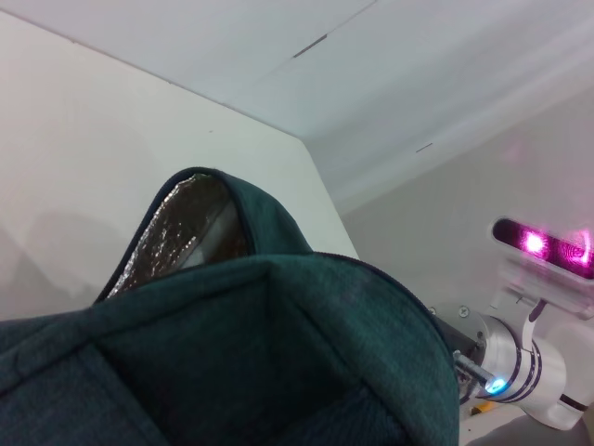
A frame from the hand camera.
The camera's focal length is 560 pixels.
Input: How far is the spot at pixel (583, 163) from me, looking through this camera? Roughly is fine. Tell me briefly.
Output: 148 cm.
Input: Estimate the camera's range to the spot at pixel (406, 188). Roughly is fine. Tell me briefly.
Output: Estimated at 160 cm.
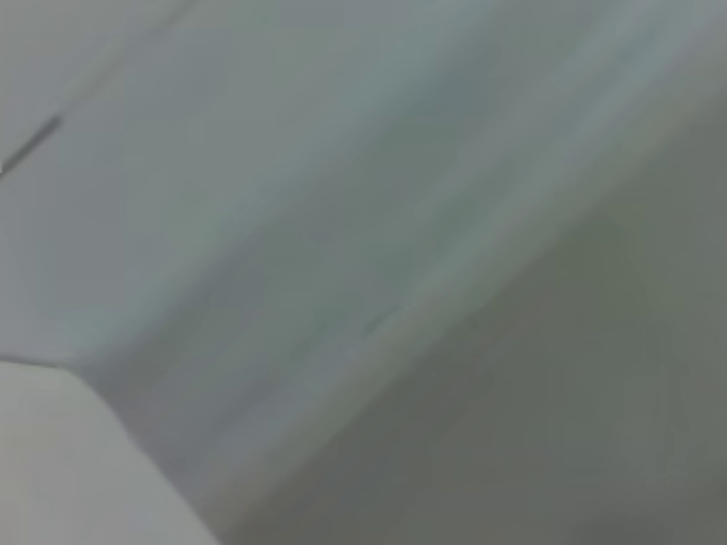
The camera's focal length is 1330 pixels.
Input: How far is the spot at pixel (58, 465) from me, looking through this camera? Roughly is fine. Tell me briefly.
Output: 72 cm.
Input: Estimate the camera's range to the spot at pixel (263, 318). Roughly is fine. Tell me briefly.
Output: Estimated at 102 cm.
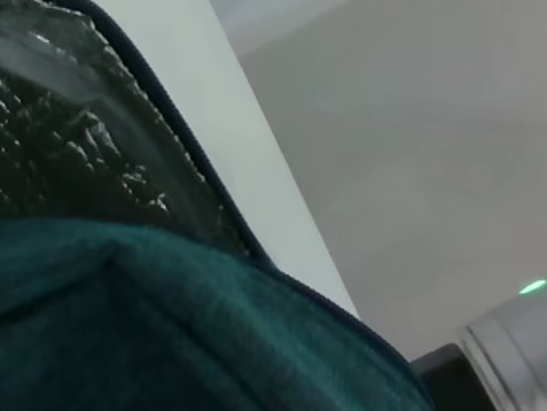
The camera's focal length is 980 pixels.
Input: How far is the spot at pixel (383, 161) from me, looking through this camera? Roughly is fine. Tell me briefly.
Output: 162 cm.
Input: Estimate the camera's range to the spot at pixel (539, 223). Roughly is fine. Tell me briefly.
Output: Estimated at 160 cm.
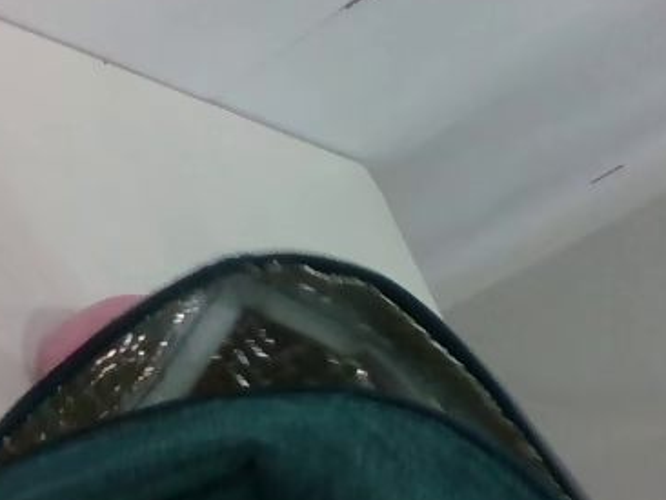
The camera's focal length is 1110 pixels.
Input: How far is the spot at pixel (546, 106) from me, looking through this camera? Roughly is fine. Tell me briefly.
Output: 95 cm.
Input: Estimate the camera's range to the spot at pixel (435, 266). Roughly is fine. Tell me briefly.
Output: Estimated at 135 cm.
